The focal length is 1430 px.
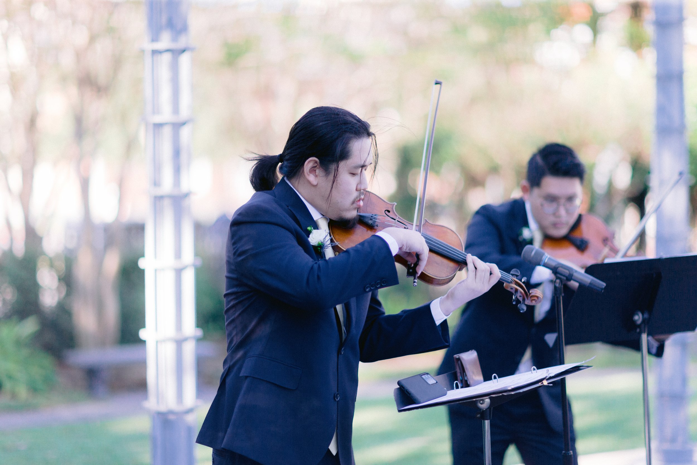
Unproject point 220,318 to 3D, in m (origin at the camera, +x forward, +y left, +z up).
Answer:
(18.50, 1.65, -1.11)

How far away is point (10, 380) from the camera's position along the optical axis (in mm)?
14609

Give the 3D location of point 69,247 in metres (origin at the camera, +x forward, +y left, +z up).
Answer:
(17.08, 3.33, -0.18)

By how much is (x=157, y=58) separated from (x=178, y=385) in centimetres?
145

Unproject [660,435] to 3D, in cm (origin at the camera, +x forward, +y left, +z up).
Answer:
(879, -192, -124)

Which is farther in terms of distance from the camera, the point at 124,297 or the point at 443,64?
the point at 443,64

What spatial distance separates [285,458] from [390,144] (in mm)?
17871

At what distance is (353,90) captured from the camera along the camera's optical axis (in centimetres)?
2175

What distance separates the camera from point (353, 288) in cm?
404

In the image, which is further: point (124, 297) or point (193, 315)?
point (124, 297)

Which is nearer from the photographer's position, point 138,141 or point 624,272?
point 624,272

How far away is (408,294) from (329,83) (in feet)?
11.6

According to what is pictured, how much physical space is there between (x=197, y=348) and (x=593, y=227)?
10472 millimetres

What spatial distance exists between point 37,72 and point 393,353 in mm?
11499

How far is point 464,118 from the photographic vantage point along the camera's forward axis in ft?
73.7

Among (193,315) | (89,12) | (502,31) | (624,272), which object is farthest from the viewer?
(502,31)

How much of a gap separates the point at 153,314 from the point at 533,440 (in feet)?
5.76

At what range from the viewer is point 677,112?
28.0 ft

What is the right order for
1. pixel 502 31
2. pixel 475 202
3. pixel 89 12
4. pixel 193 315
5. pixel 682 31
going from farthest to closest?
pixel 475 202 → pixel 502 31 → pixel 89 12 → pixel 682 31 → pixel 193 315

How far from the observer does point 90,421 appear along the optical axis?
12.9 metres

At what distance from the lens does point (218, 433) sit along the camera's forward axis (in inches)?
172

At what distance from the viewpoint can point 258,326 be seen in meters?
4.27

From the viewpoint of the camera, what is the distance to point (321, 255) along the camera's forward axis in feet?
14.8
